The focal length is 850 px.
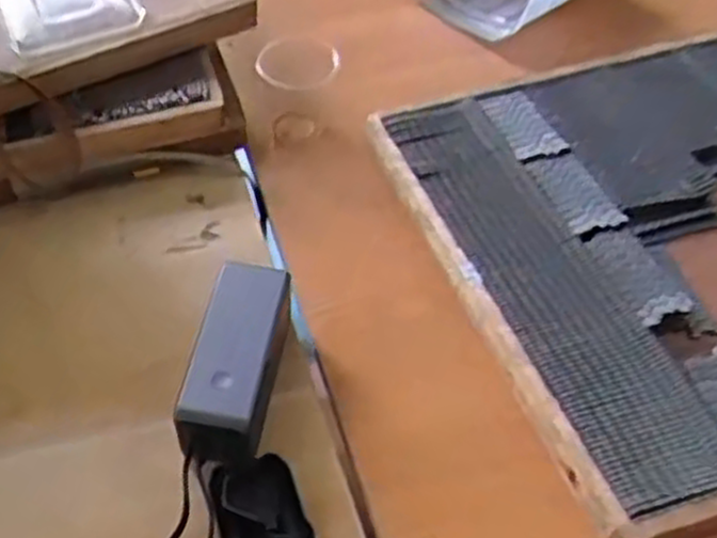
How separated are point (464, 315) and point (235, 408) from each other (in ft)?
0.634

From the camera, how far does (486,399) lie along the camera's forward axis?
0.580m

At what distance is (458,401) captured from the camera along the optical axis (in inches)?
22.75

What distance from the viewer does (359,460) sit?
0.551 metres

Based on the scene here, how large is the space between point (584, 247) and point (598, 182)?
6.7 cm

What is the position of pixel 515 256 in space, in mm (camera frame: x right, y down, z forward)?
(110, -7, 635)

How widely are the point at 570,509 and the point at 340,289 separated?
0.708 ft

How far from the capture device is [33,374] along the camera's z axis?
1.834 ft

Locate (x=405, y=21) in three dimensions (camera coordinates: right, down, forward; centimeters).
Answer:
(4.2, -24.1, 87.1)

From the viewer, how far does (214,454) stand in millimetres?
517

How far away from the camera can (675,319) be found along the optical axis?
0.618 meters

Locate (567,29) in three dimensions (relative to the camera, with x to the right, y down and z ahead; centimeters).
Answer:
(18.8, -22.0, 84.5)

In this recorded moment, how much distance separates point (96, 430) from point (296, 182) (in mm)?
273

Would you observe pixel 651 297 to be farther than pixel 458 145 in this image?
No

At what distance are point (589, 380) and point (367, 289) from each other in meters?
0.165

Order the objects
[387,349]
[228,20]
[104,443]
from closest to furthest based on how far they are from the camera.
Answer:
[104,443], [387,349], [228,20]

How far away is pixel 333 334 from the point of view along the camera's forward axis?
60.9 cm

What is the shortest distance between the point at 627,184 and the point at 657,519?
275 mm

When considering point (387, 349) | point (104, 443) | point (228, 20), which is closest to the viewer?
point (104, 443)

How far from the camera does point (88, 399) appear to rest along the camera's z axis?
548mm

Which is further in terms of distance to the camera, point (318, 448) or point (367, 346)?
point (367, 346)

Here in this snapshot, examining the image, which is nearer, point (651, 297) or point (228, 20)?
point (651, 297)

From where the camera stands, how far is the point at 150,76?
706 mm
